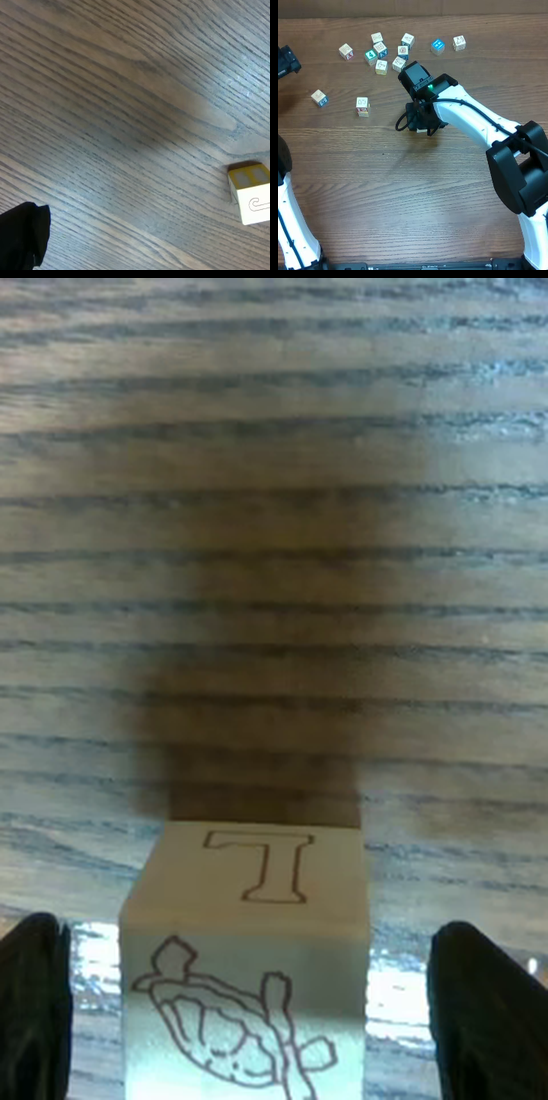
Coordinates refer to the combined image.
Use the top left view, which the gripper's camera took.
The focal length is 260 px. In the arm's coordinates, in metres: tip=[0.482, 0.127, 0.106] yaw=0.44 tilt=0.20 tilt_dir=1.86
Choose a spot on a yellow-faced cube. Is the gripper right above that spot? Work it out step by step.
Yellow-faced cube: at (255, 193)
Where the gripper would land: (164, 133)
Gap right in the picture ≈ 0.063 m
Gap up in the picture ≈ -0.034 m
Picture right, in the arm's axes = (cos(yaw), sin(yaw)) = (cos(0.44), sin(0.44)) = (0.905, 0.426)
Picture up, in the arm's axes = (-sin(yaw), cos(yaw)) = (-0.426, 0.905)
Move = gap right × picture right + gap up × picture up = 0.063 × (0.905, 0.426) + (-0.034) × (-0.426, 0.905) = (0.071, -0.004) m
New position = tip + move = (0.482, 0.127) + (0.071, -0.004) = (0.553, 0.123) m
Distance to move = √(0.071² + (-0.004)²) = 0.071 m
Lined up (within 0.02 m)? 0.071 ≥ 0.02, so no
